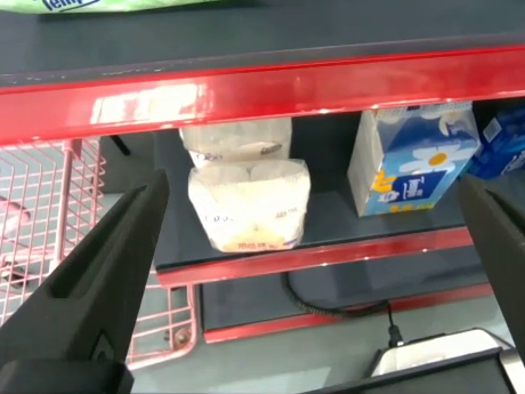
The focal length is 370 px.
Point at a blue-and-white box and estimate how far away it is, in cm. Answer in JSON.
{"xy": [418, 143], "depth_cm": 48.0}
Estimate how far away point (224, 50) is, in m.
0.253
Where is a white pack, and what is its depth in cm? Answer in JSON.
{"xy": [248, 195], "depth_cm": 49.5}
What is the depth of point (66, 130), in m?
0.260
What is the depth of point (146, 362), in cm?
97.0
